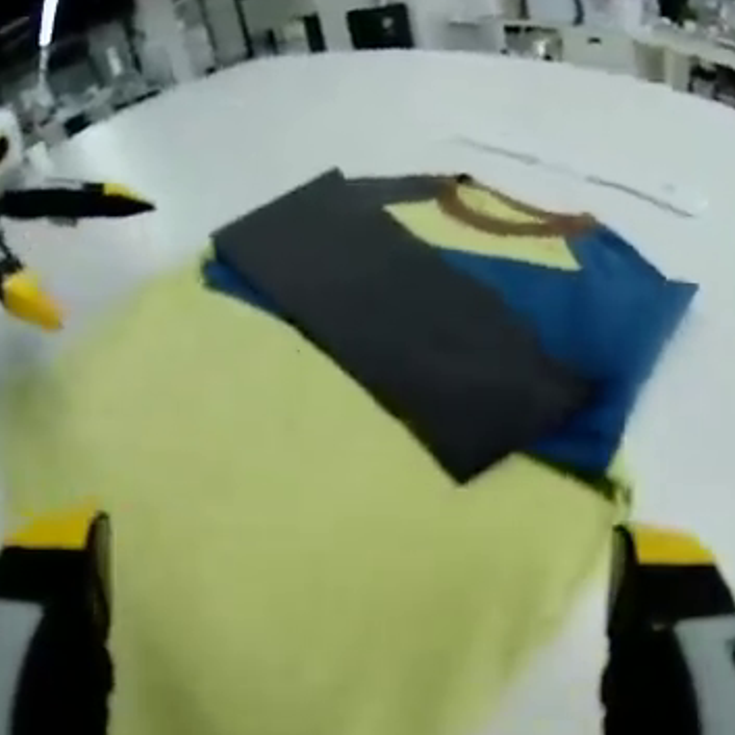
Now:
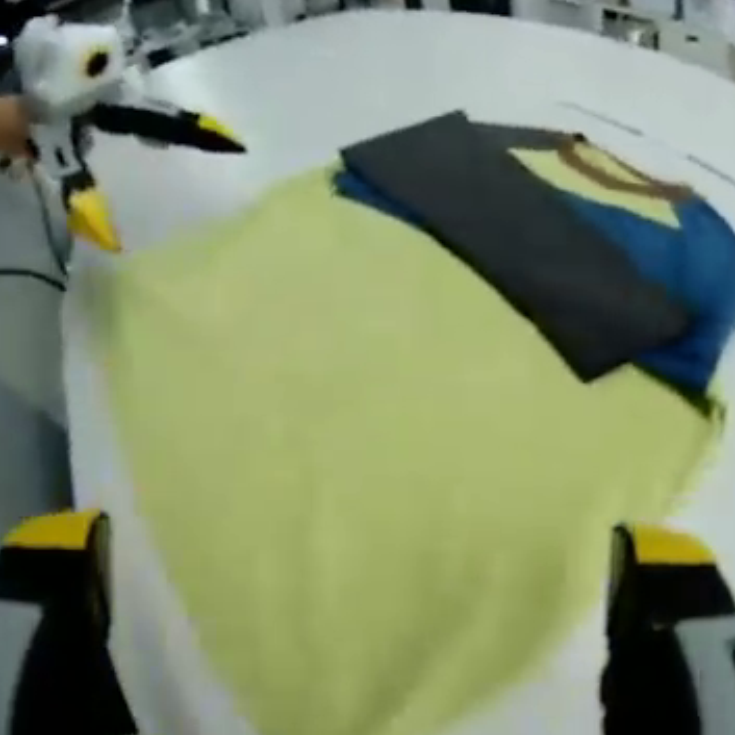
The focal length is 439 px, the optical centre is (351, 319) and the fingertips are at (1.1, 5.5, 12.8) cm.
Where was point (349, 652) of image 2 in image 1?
out of view
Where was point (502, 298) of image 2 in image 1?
[368, 395]
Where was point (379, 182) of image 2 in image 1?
[246, 269]
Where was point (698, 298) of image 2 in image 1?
[601, 354]
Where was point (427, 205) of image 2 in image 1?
[291, 292]
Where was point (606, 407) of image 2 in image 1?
[487, 511]
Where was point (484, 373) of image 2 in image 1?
[346, 488]
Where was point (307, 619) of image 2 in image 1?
[209, 712]
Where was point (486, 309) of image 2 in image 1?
[352, 407]
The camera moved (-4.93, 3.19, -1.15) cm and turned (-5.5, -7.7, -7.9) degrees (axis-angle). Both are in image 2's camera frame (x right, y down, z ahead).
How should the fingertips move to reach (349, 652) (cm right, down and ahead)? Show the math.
In image 1: out of view, so can't triangulate
Estimated depth: about 12.2 cm
Right of the camera: about -0.1 cm
Down from the camera: about 11.8 cm
Offset = (right, down, depth) - fingertips = (-0.1, 11.8, 12.2) - (1.1, 5.5, 12.8) = (-1.2, 6.3, -0.6) cm
Would the fingertips close on that exact spot? no
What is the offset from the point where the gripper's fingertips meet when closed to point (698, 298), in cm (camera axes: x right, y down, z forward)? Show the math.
In image 1: (601, 354)
Lens distortion: too large to triangulate
Estimated depth: about 19.5 cm
Right of the camera: about 20.0 cm
Down from the camera: about -1.2 cm
Offset = (right, down, depth) - fingertips = (20.0, -1.2, 19.5) - (1.1, 5.5, 12.8) = (18.9, -6.7, 6.7) cm
Would the fingertips close on that exact spot? no
